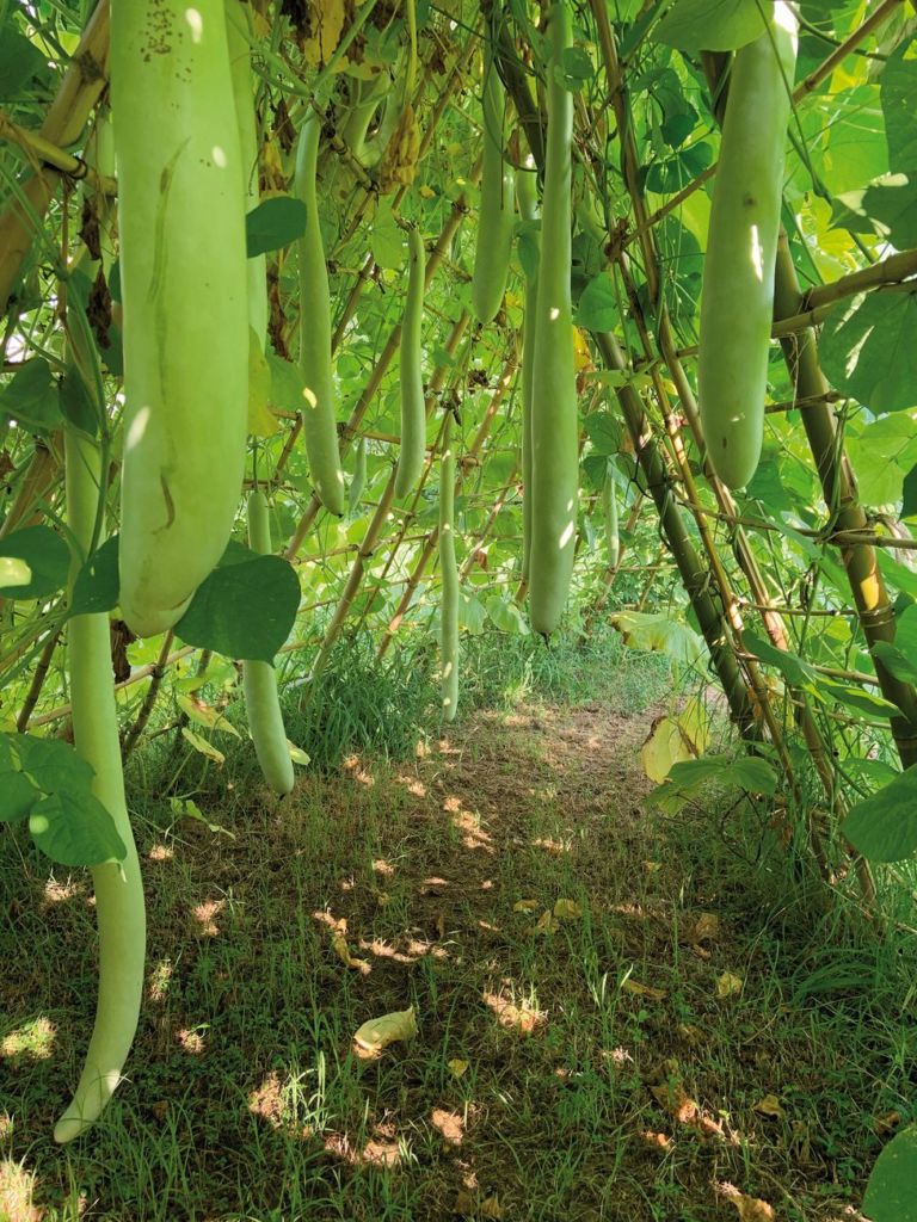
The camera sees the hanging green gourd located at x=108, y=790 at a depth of 129 centimeters.
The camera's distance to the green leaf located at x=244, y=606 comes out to 107 centimeters.
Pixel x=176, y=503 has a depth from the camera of 64 centimeters.
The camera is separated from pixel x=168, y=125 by 65 centimeters.
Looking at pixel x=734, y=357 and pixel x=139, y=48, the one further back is pixel x=734, y=357.
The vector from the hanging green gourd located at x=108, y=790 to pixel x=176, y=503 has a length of 74 centimeters.
